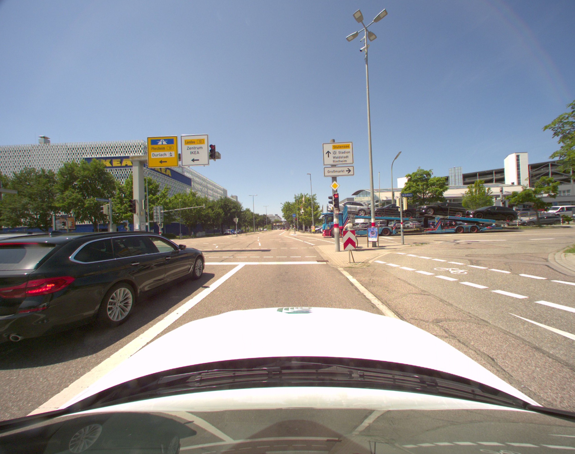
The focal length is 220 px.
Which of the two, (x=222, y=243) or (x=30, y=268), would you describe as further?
(x=222, y=243)

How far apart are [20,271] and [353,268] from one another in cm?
762

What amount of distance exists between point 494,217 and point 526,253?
685 inches

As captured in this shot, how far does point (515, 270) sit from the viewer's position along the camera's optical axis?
6.61m

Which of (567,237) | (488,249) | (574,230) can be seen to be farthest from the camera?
(574,230)

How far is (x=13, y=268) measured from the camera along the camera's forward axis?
8.78ft

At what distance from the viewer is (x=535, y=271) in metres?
6.45

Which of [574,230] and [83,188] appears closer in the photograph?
[574,230]

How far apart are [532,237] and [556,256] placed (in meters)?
10.4

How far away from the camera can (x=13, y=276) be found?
2.44m

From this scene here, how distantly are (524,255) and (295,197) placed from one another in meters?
63.5

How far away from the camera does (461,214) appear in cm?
2282

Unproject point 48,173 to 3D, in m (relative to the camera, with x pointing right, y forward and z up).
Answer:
(-59.85, 52.95, 12.76)

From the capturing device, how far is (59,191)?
4924 centimetres

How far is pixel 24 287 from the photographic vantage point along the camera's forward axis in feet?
7.97

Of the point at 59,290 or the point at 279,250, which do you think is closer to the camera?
the point at 59,290

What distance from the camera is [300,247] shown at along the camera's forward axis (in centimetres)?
1522

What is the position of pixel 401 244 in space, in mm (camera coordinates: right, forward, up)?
(7428, 14476, -1259)

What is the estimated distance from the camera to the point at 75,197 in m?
46.4

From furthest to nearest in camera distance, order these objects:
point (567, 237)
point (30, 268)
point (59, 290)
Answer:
point (567, 237)
point (59, 290)
point (30, 268)

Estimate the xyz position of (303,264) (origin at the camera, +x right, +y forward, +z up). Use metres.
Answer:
(0.48, 8.42, -1.50)

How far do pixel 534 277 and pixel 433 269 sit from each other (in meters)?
2.32

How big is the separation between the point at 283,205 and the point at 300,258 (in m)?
63.5
